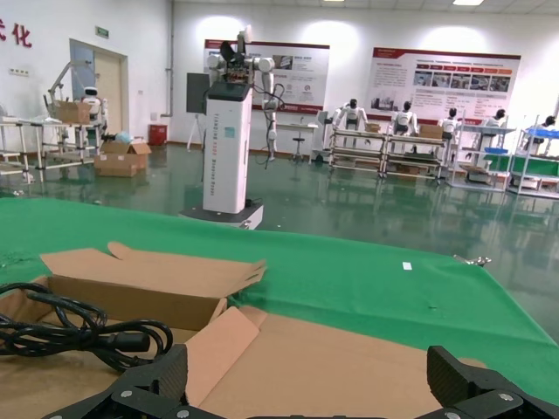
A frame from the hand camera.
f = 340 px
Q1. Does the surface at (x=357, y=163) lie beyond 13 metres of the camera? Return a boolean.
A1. false

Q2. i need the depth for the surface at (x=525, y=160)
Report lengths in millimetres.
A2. 5138 millimetres

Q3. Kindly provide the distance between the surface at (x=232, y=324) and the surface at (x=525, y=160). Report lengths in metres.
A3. 6.119 metres

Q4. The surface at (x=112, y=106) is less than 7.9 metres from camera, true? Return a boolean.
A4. true

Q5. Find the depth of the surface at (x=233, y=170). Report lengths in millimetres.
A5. 2545 millimetres

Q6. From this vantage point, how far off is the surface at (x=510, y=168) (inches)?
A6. 207.5 inches

